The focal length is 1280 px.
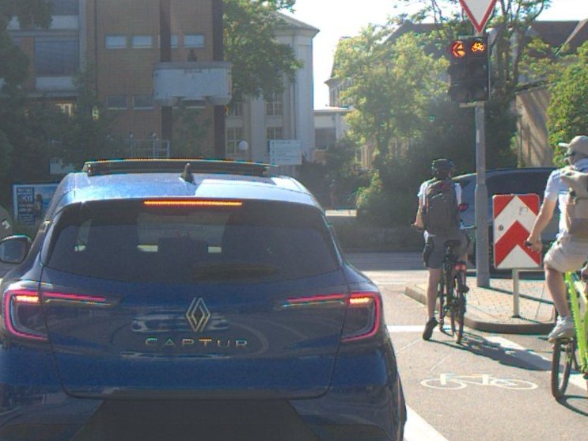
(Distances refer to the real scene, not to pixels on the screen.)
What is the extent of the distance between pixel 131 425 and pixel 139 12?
75603mm

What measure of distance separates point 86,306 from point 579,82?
4387 cm

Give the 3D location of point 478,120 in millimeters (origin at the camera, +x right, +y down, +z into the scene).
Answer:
(5543, -2888, 39185)

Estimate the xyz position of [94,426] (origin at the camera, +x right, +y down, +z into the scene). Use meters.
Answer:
(-0.75, 0.74, 4.79)

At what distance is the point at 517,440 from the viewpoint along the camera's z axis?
789 cm

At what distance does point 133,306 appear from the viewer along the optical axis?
4.83m

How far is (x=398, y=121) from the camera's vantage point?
7700cm

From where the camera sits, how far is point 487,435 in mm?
8019

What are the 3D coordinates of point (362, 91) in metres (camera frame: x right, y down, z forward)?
(4.01, -7.32, 76.71)

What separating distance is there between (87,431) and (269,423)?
68 centimetres

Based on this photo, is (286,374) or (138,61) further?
(138,61)

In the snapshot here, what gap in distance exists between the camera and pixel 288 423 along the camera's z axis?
4922 millimetres

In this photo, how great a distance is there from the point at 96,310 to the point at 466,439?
12.2 ft

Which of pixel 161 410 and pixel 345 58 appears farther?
pixel 345 58

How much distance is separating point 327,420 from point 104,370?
870 mm

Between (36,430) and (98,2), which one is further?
(98,2)

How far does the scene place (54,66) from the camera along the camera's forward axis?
7830 cm

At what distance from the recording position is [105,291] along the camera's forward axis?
4.89 metres

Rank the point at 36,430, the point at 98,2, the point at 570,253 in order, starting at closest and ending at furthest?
the point at 36,430, the point at 570,253, the point at 98,2

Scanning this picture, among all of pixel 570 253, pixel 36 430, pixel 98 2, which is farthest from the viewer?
pixel 98 2

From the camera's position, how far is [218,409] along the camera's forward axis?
4900 mm

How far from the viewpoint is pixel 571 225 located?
28.5 ft

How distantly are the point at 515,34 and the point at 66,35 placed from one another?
88.9 feet
